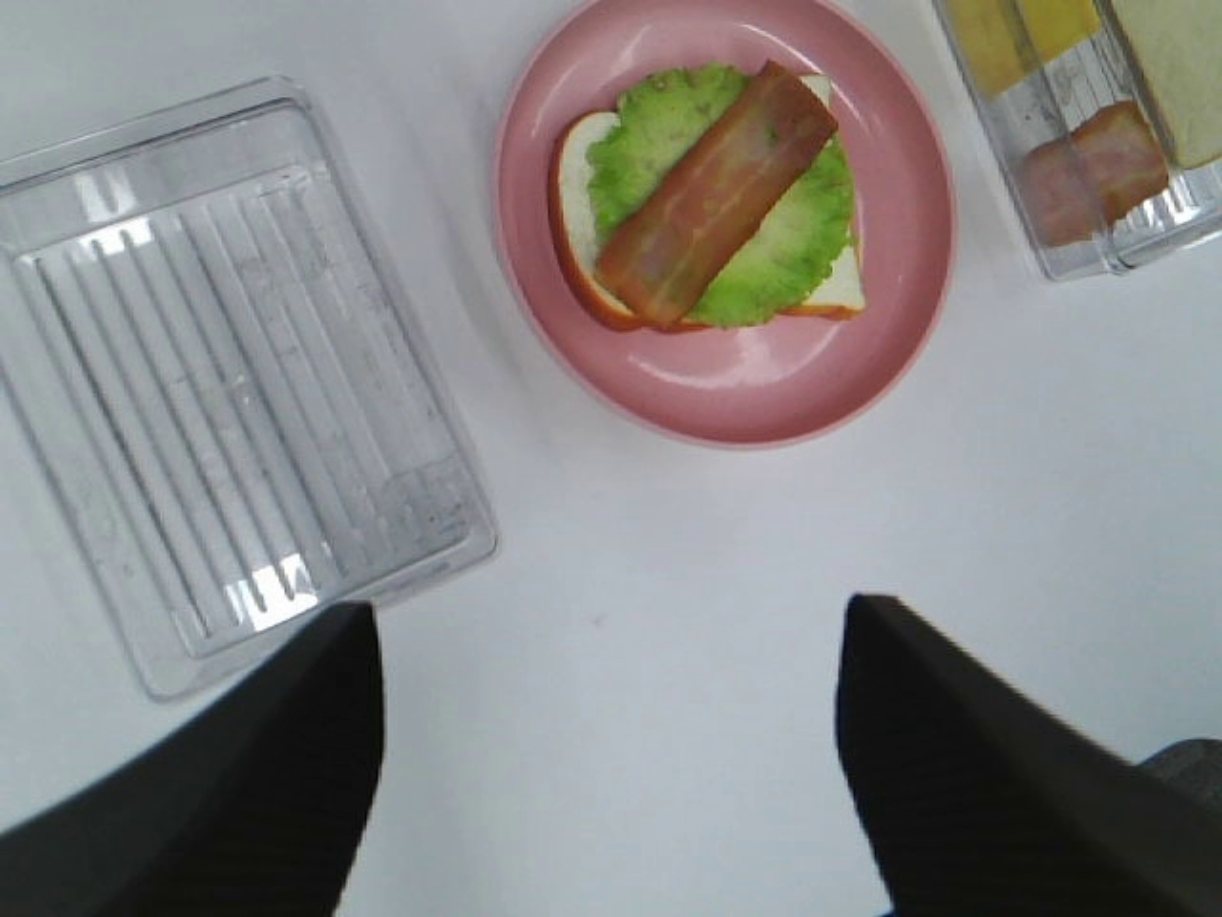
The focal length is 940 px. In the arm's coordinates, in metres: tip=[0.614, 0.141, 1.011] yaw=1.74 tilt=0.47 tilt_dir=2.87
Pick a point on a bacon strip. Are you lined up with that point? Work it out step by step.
Bacon strip: at (659, 262)
Going straight down, the gripper lands at: (449, 529)
Offset right in the image ≈ 0.080 m
Offset up in the image ≈ 0.111 m
Image right, in the arm's axes = (cos(yaw), sin(yaw)) = (cos(1.74), sin(1.74)) = (-0.168, 0.986)
Image up, in the arm's axes = (-sin(yaw), cos(yaw)) = (-0.986, -0.168)
Move = offset right × image right + offset up × image up = 0.080 × (-0.168, 0.986) + 0.111 × (-0.986, -0.168) = (-0.123, 0.060) m
Goal = tip + move = (0.614, 0.141) + (-0.123, 0.060) = (0.491, 0.201) m
Distance to move = √((-0.123)² + 0.060²) = 0.137 m
Lined up (within 0.02 m)? 0.137 ≥ 0.02, so no
